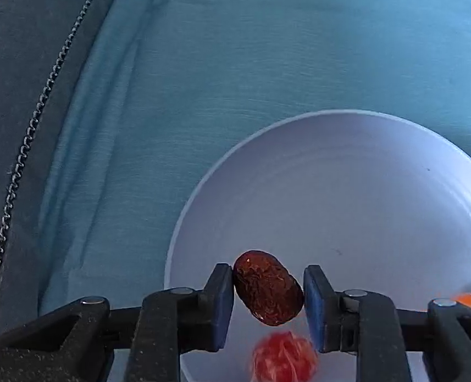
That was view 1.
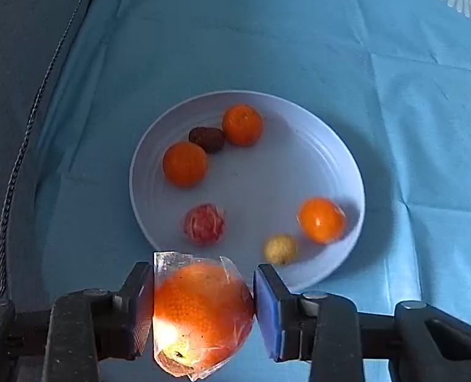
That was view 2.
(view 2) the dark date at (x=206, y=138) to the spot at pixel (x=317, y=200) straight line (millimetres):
113
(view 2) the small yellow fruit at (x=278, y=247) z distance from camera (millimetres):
349
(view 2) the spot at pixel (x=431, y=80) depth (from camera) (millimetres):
515
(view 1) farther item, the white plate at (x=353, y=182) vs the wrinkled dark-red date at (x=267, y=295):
white plate
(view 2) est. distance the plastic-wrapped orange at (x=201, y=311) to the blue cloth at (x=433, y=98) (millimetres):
463
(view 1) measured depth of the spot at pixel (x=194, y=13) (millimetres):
308
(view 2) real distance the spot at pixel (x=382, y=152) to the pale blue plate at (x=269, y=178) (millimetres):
128
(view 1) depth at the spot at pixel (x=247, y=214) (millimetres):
223
